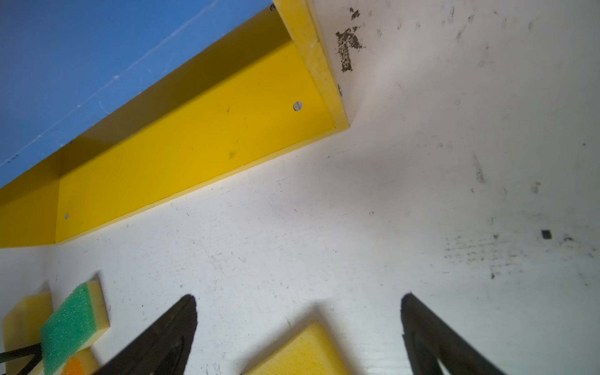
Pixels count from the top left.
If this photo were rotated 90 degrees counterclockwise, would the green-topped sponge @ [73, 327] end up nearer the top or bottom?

bottom

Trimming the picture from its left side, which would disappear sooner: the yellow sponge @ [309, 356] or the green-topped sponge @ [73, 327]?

the green-topped sponge

